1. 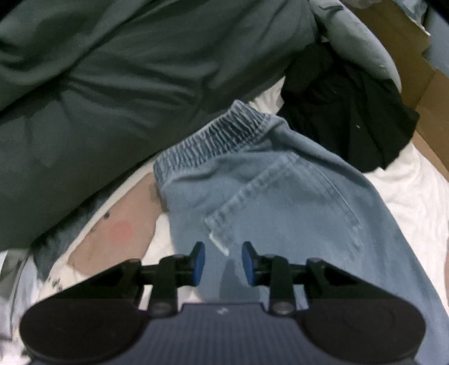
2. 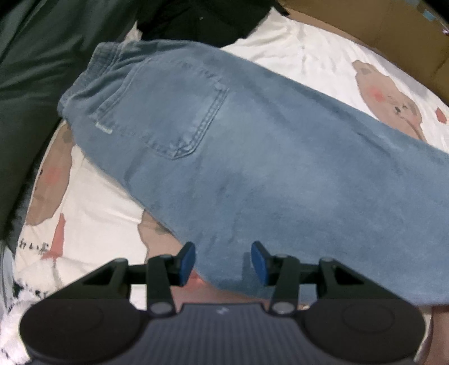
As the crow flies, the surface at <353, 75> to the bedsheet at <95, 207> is 49.5 centimetres.
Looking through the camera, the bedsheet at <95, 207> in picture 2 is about 22.4 centimetres away.
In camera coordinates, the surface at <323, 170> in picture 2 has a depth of 22.5 centimetres.
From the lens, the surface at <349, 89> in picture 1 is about 23.8 centimetres away.
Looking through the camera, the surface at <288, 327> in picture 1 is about 4.7 centimetres away.
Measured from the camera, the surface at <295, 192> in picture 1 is 22.7 centimetres away.
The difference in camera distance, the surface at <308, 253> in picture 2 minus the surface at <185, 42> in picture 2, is -7.5 centimetres.
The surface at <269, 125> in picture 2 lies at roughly 24.1 centimetres from the camera.
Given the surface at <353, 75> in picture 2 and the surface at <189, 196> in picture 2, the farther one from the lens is the surface at <353, 75> in picture 2.
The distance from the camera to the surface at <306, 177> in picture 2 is 22.0 centimetres.
